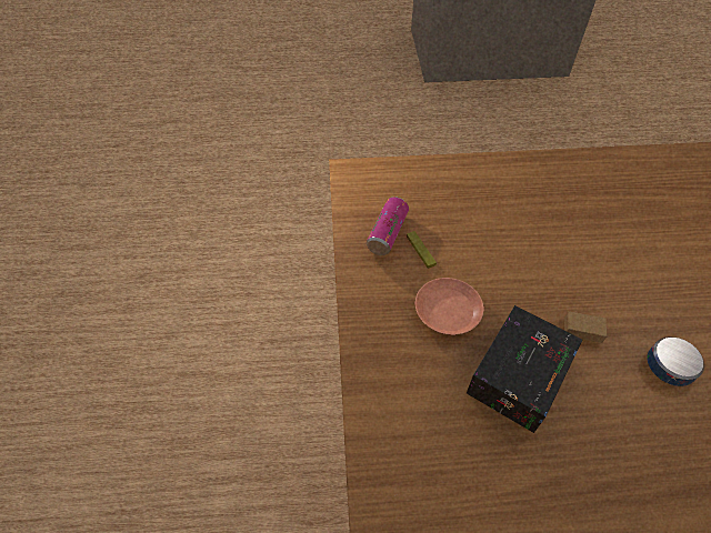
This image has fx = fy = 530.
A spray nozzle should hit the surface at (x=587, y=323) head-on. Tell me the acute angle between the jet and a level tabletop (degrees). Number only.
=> 90
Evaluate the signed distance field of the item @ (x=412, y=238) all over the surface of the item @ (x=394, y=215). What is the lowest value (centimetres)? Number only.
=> 1.8
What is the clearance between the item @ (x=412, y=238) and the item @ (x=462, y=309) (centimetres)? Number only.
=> 4.4
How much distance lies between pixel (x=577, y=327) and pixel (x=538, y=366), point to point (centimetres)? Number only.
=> 15.8
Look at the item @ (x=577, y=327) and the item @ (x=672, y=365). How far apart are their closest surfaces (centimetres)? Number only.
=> 7.8
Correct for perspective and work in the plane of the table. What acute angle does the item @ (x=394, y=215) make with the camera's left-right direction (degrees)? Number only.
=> 68
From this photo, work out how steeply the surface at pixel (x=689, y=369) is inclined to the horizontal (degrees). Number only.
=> 0
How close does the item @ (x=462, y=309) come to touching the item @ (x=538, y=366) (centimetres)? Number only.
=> 4.3
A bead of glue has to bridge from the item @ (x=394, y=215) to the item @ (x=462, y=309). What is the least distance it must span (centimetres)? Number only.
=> 10.6
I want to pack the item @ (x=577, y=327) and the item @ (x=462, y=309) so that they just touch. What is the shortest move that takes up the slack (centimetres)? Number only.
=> 15.5
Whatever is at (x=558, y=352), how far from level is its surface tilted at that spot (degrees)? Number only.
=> 0
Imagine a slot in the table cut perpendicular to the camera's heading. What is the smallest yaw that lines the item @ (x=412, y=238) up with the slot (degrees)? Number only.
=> 66
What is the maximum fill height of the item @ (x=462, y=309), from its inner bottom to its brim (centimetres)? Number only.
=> 1.5
